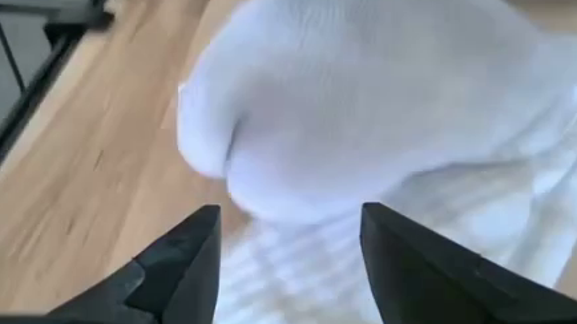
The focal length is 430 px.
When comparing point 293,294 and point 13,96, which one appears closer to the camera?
point 293,294

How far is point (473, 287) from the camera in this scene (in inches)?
2.65

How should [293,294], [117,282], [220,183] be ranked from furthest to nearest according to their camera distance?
[220,183] → [293,294] → [117,282]

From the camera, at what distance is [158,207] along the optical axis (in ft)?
0.83

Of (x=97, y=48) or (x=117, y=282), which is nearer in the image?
(x=117, y=282)

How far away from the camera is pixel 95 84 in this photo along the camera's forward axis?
323 mm

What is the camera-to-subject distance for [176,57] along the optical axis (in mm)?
346

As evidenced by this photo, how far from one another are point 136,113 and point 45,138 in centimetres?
6.4

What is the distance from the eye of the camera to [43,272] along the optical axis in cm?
22.4

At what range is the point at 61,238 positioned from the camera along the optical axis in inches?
9.38

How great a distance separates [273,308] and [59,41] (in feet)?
0.97

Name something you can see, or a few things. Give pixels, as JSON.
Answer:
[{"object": "towel", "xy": [386, 75]}]

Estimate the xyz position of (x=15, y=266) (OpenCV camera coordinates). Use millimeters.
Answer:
(-151, 58, 226)

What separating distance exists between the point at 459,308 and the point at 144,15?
1.268ft

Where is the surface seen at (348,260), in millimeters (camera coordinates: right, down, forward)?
(31, 52, 230)

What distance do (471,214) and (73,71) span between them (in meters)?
0.30

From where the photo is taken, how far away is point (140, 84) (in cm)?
32.4

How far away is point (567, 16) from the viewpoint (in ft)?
1.31
